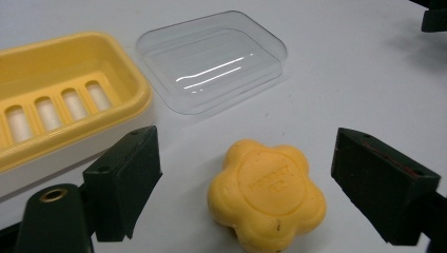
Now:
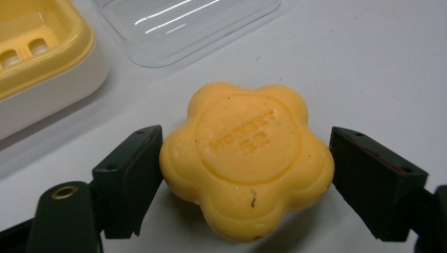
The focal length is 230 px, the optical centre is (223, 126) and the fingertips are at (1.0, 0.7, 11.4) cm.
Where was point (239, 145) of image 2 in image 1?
[267, 187]
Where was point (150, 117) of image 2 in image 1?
[185, 156]
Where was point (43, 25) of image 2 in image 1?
[99, 70]
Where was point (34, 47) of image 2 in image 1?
[88, 86]
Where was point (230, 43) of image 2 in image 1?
[247, 102]
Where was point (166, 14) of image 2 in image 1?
[201, 76]
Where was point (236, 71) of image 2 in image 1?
[251, 124]
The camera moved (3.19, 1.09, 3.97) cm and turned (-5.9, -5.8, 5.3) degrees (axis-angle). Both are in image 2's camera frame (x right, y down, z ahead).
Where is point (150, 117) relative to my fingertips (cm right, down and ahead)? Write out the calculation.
In image 1: (185, 156)
Lens distortion: small
Corrected for the turn = (185, 156) rotated by (5.9, 5.8, -5.3) degrees = (211, 134)
Disparity in x = 211 - 150 = 61 px
Pixels from centre = 211 - 223 = -12 px
Depth = (focal length · move right - pixels from centre · move ahead) / disparity = (230 · 3.19 - (-12) · 3.97) / 61 = (733.7 - (-47.64)) / 61 = 781.34 / 61 = 12.8 cm
Right of the camera = (x - centre x) · depth / focal length = (150 - 223) · 12.8 / 230 = -4.1 cm
Down from the camera = (y - centre y) · depth / focal length = (117 - 126) · 12.8 / 230 = -0.5 cm
From the fingertips = (right, down, depth) - fingertips = (-4.1, -0.5, 12.8) - (1.0, 0.7, 11.4) = (-5.1, -1.2, 1.4) cm
Between the fingers? no
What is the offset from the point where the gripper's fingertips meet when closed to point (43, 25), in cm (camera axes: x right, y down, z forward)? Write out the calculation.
In image 1: (99, 70)
Lens distortion: small
Corrected for the turn = (99, 70) rotated by (5.9, 5.8, -5.3) degrees = (119, 58)
Disparity in x = 119 - 43 = 76 px
Pixels from centre = 119 - 223 = -104 px
Depth = (focal length · move right - pixels from centre · move ahead) / disparity = (230 · 3.19 - (-104) · 3.97) / 76 = (733.7 - (-412.88)) / 76 = 1146.58 / 76 = 15.1 cm
Right of the camera ≈ -12.0 cm
Down from the camera ≈ -6.7 cm
From the fingertips = (right, down, depth) - fingertips = (-12.0, -6.7, 15.1) - (1.0, 0.7, 11.4) = (-13.0, -7.4, 3.7) cm
Between the fingers? no
